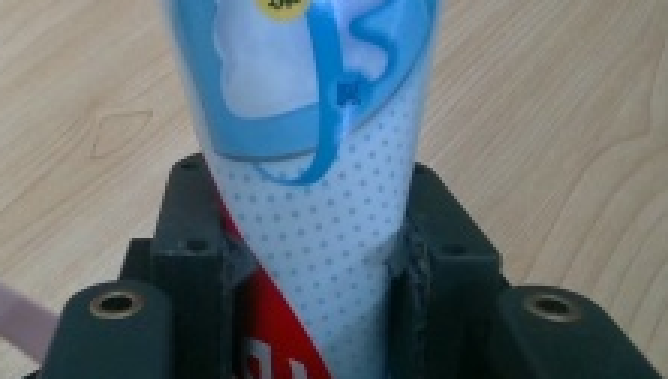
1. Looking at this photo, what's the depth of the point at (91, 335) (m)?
about 0.069 m
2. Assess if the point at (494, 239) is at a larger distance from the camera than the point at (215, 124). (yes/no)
yes
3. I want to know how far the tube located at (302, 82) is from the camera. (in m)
about 0.079 m
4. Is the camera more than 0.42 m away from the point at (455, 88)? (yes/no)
no
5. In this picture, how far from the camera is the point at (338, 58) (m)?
about 0.078 m
